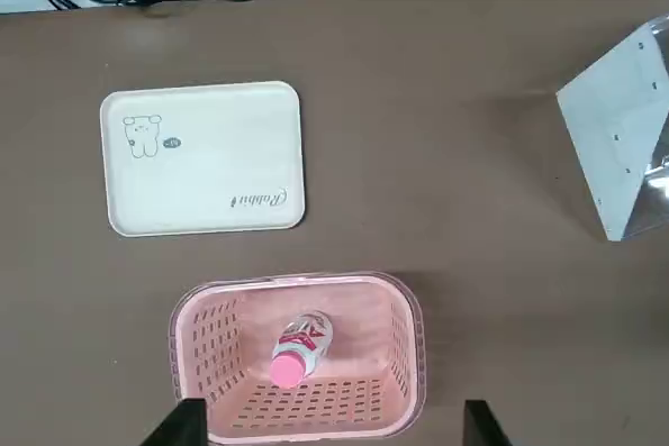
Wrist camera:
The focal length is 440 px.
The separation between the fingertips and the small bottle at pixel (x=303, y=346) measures 36.0 centimetres.
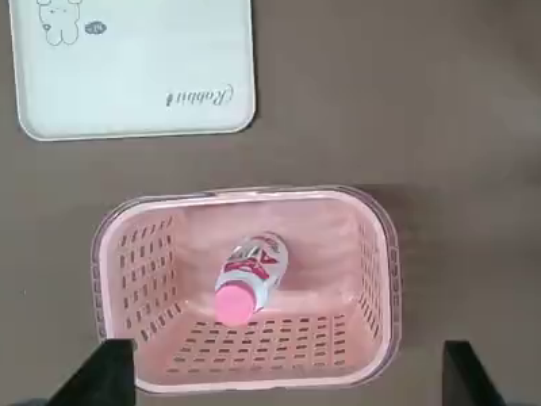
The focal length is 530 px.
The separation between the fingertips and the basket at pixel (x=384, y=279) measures 35.2 centimetres.
